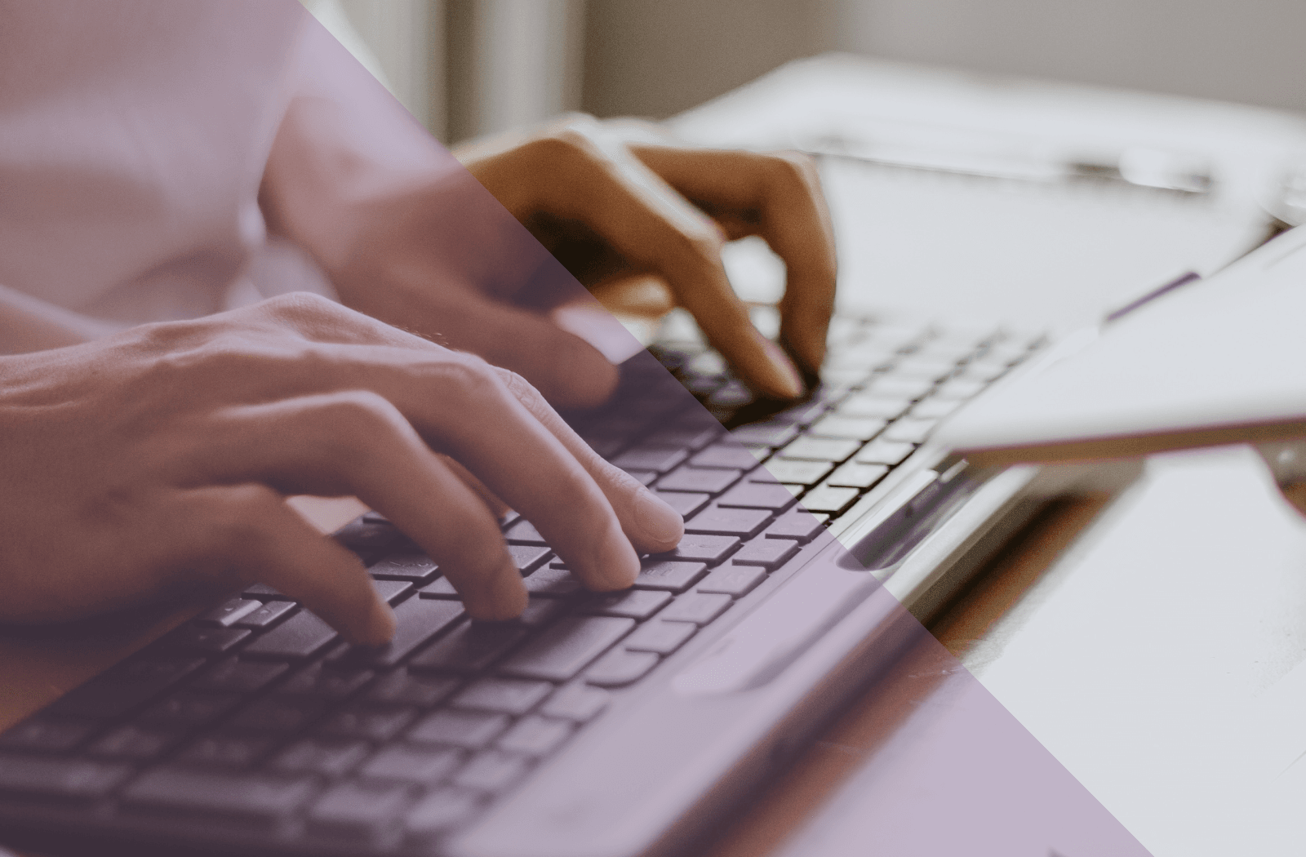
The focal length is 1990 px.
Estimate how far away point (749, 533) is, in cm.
37.3
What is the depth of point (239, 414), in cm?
34.4
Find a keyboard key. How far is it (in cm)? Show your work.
Pixel: (221, 793)
Endpoints: (126, 789), (307, 798)
Span in the image = sqrt((307 - 126)**2 + (798 - 789)**2) = 181 px
Real span ~ 2.7 cm
Distance = focal length * real span / span in the image = 1990 * 2.7 / 181 = 29.7 cm
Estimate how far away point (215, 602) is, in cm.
35.4
